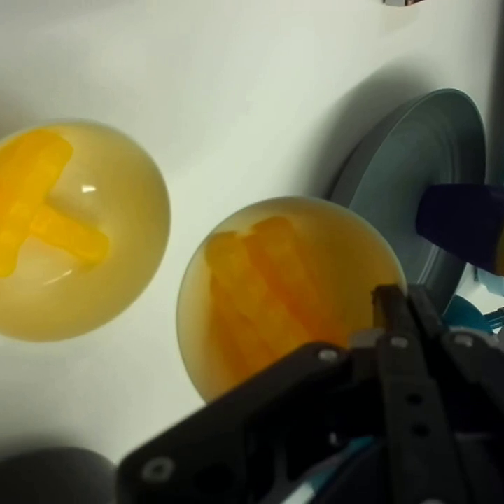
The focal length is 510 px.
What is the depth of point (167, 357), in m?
0.298
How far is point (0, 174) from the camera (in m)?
0.164
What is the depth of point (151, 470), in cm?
8.6
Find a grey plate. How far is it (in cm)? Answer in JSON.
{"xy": [422, 149], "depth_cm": 44.3}
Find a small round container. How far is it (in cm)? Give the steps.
Pixel: (291, 263)
Edge pixels: (177, 325), (384, 240)
Span in pixels = √((384 - 177)² + (325 - 240)²) = 224 px
Actual span ≈ 7.6 cm
Distance = focal length · actual span / span in pixels = 510 · 7.6 / 224 = 17.3 cm
